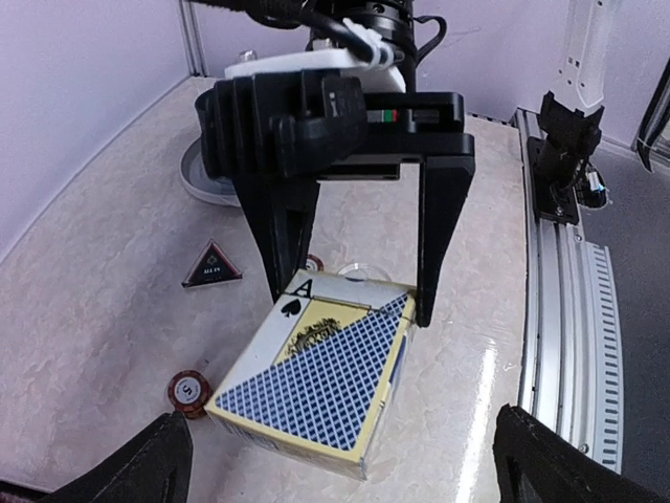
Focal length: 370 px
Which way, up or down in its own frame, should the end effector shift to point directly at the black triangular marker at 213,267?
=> down
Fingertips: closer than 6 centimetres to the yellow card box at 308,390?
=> Yes
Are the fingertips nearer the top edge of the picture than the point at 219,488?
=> Yes
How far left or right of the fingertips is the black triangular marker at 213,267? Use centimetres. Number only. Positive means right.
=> -13.8
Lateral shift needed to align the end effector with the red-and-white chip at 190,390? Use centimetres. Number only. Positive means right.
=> -13.2
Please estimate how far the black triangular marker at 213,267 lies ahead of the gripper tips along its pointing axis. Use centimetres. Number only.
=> 29.0
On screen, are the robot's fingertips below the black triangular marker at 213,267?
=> Yes
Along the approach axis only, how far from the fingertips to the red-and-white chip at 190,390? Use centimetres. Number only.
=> 15.3
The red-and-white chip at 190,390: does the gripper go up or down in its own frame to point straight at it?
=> down
